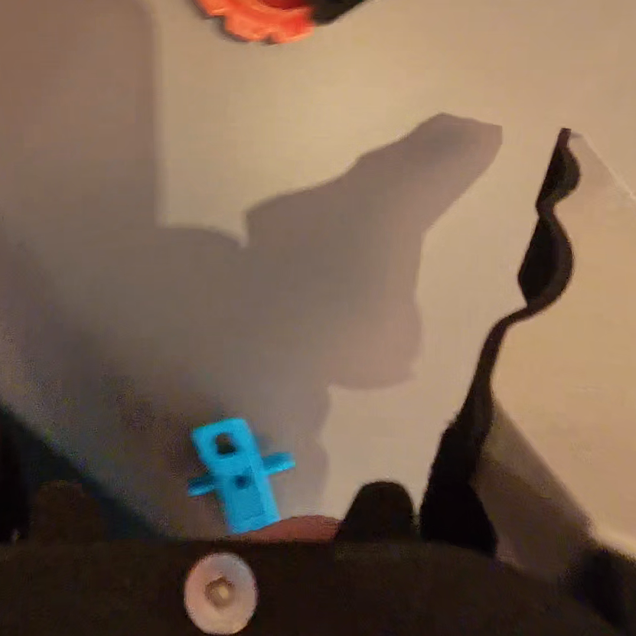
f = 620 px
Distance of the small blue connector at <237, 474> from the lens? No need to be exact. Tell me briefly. The small blue connector at <237, 474> has a depth from the camera of 7 in.
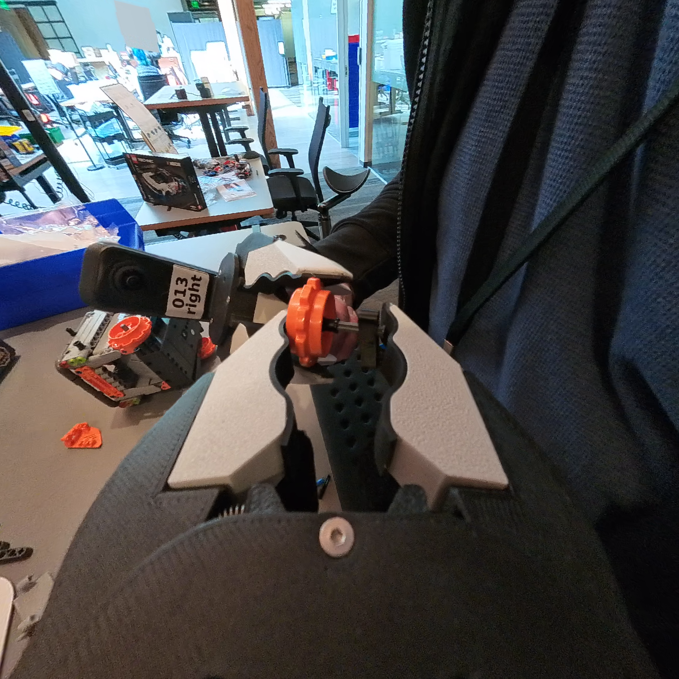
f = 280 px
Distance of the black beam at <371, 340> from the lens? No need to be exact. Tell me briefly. The black beam at <371, 340> has a depth from the camera of 5 in.
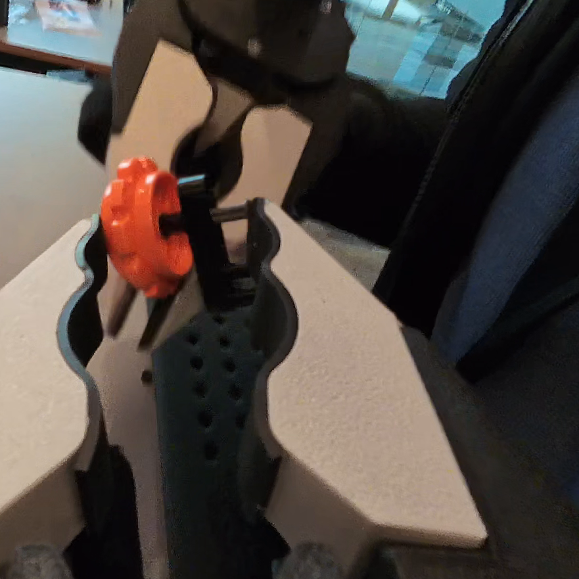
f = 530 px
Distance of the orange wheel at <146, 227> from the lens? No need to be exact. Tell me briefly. The orange wheel at <146, 227> has a depth from the camera of 5 in.
